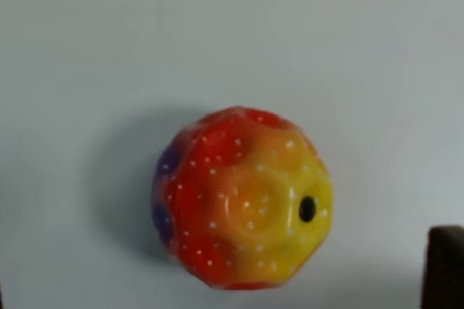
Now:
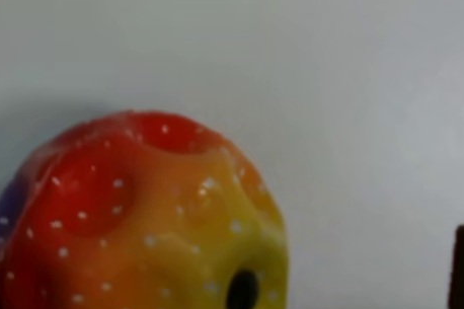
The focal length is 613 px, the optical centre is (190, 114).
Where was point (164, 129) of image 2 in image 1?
[260, 118]
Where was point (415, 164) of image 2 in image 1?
[409, 162]
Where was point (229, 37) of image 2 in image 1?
[287, 76]
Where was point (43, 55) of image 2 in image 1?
[172, 84]
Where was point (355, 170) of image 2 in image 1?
[369, 164]
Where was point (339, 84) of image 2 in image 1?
[358, 108]
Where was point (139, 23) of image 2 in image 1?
[230, 66]
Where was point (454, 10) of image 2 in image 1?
[434, 62]
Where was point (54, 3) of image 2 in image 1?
[179, 53]
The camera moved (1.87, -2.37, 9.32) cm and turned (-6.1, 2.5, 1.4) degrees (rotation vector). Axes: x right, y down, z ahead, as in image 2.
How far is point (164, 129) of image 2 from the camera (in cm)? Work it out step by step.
Match in image 1: (260, 118)
Lens distortion: small
With the camera's turn undone = (260, 118) rotated by (6.1, -2.5, -1.4) degrees = (233, 51)
Parallax in y = 51 - 129 = -78 px
Pixels from centre = 51 - 114 = -63 px
Depth = (focal length * move down - pixels from centre * move ahead) / parallax = (613 * (-2.37) - (-63) * 9.32) / (-78) = (-1452.81 - (-587.16)) / (-78) = -865.65 / (-78) = 11.1 cm
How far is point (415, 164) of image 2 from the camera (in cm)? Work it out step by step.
Match in image 1: (409, 162)
Lens distortion: small
With the camera's turn undone = (409, 162) rotated by (6.1, -2.5, -1.4) degrees = (379, 91)
Parallax in y = 91 - 164 = -73 px
Pixels from centre = 91 - 114 = -23 px
Depth = (focal length * move down - pixels from centre * move ahead) / parallax = (613 * (-2.37) - (-23) * 9.32) / (-73) = (-1452.81 - (-214.36)) / (-73) = -1238.45 / (-73) = 17.0 cm
